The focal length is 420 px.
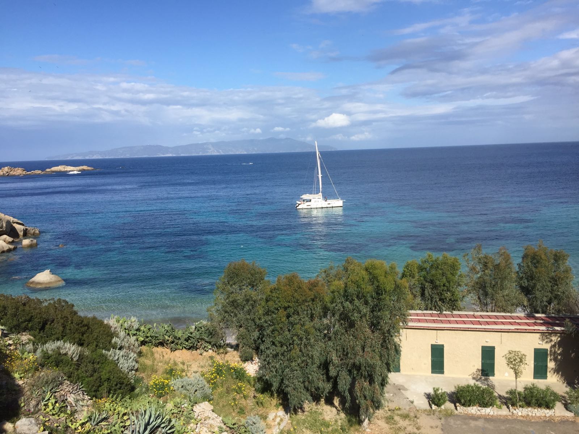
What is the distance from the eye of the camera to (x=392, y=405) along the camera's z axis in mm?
17406

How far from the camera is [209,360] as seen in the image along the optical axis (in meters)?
19.1

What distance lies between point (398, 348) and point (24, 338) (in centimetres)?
1434

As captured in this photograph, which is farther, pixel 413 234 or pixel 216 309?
pixel 413 234

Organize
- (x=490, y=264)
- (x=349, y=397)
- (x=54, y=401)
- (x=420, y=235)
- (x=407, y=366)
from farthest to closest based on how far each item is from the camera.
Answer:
1. (x=420, y=235)
2. (x=490, y=264)
3. (x=407, y=366)
4. (x=349, y=397)
5. (x=54, y=401)

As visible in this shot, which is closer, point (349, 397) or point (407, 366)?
point (349, 397)

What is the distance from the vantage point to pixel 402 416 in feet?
54.4

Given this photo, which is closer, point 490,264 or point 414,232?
point 490,264

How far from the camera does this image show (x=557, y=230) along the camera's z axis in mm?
48875

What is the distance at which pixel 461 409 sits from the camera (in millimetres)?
16797

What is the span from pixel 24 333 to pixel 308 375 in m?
11.0

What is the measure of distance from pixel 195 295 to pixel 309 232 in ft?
80.6

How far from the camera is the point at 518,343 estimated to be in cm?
1875

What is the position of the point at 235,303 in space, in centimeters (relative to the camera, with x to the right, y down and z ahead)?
(-249, 397, 1952)

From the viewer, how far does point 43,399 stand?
1275cm

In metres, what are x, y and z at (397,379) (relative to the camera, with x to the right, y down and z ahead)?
(4.93, 7.41, 19.30)

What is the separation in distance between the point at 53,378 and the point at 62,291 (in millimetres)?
25261

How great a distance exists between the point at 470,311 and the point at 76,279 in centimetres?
3329

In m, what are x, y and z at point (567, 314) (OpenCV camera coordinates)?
(14.23, 4.97, 21.72)

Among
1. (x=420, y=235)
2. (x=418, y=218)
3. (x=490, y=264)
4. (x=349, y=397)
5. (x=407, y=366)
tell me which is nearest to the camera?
(x=349, y=397)

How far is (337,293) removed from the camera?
16234mm

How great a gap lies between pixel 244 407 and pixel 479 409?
9.22m

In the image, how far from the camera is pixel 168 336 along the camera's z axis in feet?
65.7
